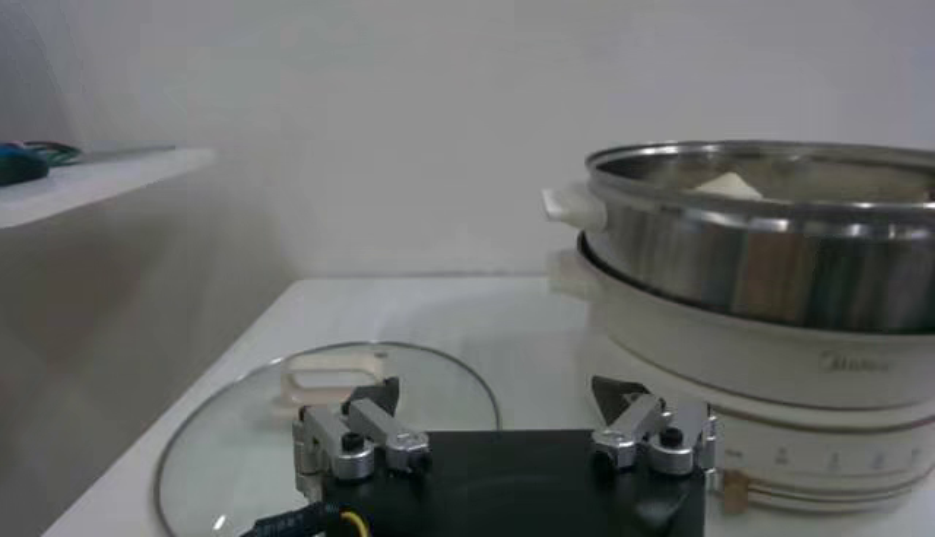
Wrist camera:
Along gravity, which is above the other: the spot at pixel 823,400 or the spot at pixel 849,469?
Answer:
The spot at pixel 823,400.
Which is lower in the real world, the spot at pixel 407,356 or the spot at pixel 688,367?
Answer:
The spot at pixel 407,356.
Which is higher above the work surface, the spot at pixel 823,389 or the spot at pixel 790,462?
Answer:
The spot at pixel 823,389.
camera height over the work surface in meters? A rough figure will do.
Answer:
Approximately 0.29 meters.
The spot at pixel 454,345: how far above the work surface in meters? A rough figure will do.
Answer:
Approximately 0.00 meters.
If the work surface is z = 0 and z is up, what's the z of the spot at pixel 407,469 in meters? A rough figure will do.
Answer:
Approximately 0.19 meters.
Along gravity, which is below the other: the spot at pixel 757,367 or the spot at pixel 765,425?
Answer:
The spot at pixel 765,425.
